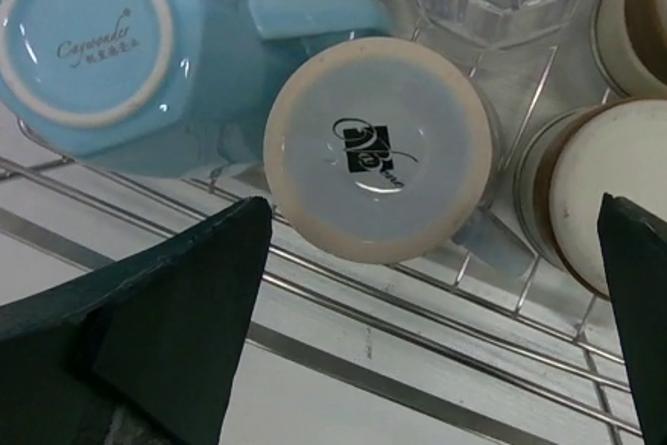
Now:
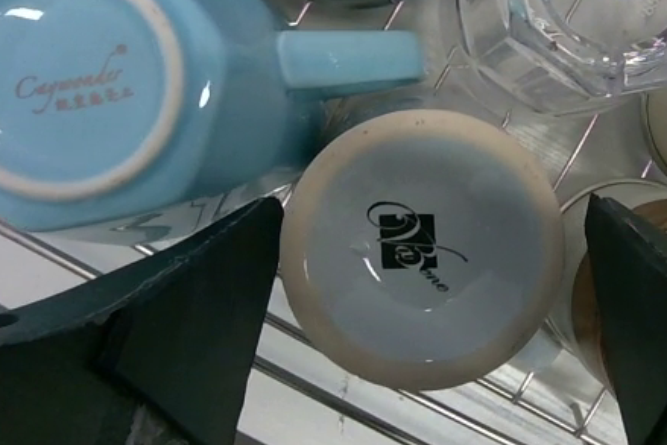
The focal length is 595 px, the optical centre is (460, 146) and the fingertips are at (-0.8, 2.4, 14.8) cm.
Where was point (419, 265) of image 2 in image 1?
[378, 168]
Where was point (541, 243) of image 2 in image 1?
[468, 131]
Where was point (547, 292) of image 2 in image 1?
[483, 180]
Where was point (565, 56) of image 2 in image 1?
out of view
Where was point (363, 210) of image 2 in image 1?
[329, 126]
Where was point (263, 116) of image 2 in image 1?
[243, 60]
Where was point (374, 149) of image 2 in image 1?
[329, 74]
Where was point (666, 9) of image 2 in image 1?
out of view
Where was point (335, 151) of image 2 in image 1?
[299, 77]
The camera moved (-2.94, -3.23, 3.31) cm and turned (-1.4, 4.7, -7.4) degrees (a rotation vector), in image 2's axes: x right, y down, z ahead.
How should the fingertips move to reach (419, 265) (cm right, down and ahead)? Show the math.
Same point in image 1: (378, 168)
Lens distortion: small
Corrected for the turn = (378, 168) rotated by (1.4, -4.7, 7.4) degrees = (327, 140)
Disparity in y = 140 - 265 = -125 px
Pixels from centre = 140 - 146 = -6 px
Depth = (focal length * move down - pixels from centre * move ahead) / disparity = (595 * (-3.23) - (-6) * 3.31) / (-125) = (-1921.85 - (-19.86)) / (-125) = -1901.99 / (-125) = 15.2 cm
Right of the camera = (x - centre x) * depth / focal length = (419 - 460) * 15.2 / 595 = -1.0 cm
Down from the camera = (y - centre y) * depth / focal length = (265 - 146) * 15.2 / 595 = 3.0 cm
Offset = (right, down, depth) - fingertips = (-1.0, 3.0, 15.2) - (-0.8, 2.4, 14.8) = (-0.2, 0.6, 0.4) cm
If I closed now, would that point be between the fingertips? yes
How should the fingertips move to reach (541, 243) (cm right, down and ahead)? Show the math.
Same point in image 1: (468, 131)
Lens distortion: small
Corrected for the turn = (468, 131) rotated by (1.4, -4.7, 7.4) degrees = (422, 114)
Disparity in y = 114 - 243 = -129 px
Pixels from centre = 114 - 146 = -32 px
Depth = (focal length * move down - pixels from centre * move ahead) / disparity = (595 * (-3.23) - (-32) * 3.31) / (-129) = (-1921.85 - (-105.92)) / (-129) = -1815.93 / (-129) = 14.1 cm
Right of the camera = (x - centre x) * depth / focal length = (541 - 460) * 14.1 / 595 = 1.9 cm
Down from the camera = (y - centre y) * depth / focal length = (243 - 146) * 14.1 / 595 = 2.3 cm
Offset = (right, down, depth) - fingertips = (1.9, 2.3, 14.1) - (-0.8, 2.4, 14.8) = (2.7, -0.1, -0.7) cm
If I closed now, would that point be between the fingertips? maybe
